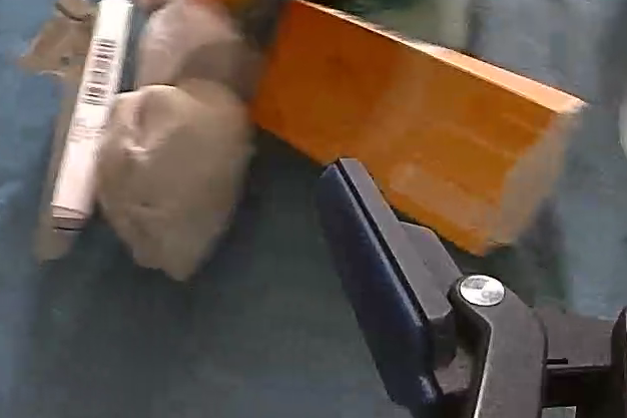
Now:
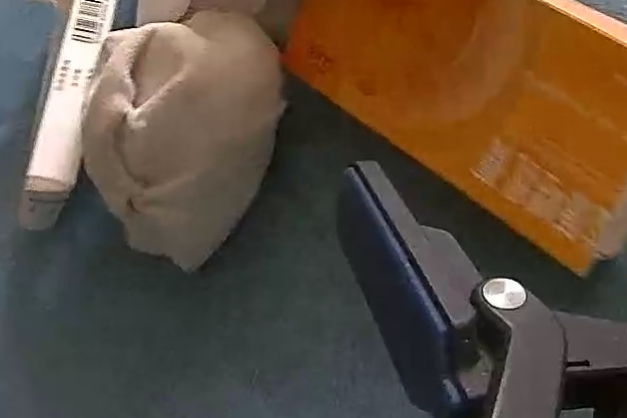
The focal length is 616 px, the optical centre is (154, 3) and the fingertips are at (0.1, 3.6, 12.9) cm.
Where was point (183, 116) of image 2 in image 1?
[176, 155]
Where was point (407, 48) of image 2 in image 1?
[342, 101]
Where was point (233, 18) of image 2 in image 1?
[212, 83]
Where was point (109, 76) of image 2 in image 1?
[117, 126]
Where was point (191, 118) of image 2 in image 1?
[183, 157]
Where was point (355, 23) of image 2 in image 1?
[304, 84]
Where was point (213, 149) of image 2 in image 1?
[200, 182]
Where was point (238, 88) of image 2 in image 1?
[218, 135]
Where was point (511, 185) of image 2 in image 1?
[420, 194]
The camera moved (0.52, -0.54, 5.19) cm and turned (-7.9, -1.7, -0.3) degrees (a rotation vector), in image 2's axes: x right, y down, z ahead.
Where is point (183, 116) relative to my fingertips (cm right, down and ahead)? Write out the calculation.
Match in image 1: (176, 155)
Lens distortion: small
Corrected for the turn = (176, 155) rotated by (7.9, 1.7, 0.3) degrees = (193, 68)
Disparity in y = 68 - 116 = -48 px
Pixels from centre = 68 - 3 = 65 px
Depth = (focal length · move down - pixels from centre · move ahead) / disparity = (616 · (-0.54) - 65 · 5.19) / (-48) = (-332.64 - 337.35) / (-48) = -669.99 / (-48) = 14.0 cm
Right of the camera = (x - centre x) · depth / focal length = (183 - 154) · 14.0 / 616 = 0.7 cm
Down from the camera = (y - centre y) · depth / focal length = (116 - 3) · 14.0 / 616 = 2.6 cm
Offset = (right, down, depth) - fingertips = (0.7, 2.6, 14.0) - (0.1, 3.6, 12.9) = (0.6, -1.0, 1.1) cm
Would the fingertips close on that exact spot? maybe
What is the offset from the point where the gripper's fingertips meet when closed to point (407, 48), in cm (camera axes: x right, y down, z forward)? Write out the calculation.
Match in image 1: (342, 101)
Lens distortion: too large to triangulate
Depth ≈ 13.7 cm
Right of the camera ≈ 6.0 cm
Down from the camera ≈ 1.1 cm
Offset = (right, down, depth) - fingertips = (6.0, 1.1, 13.7) - (0.1, 3.6, 12.9) = (5.9, -2.5, 0.8) cm
Would the fingertips close on that exact spot? no
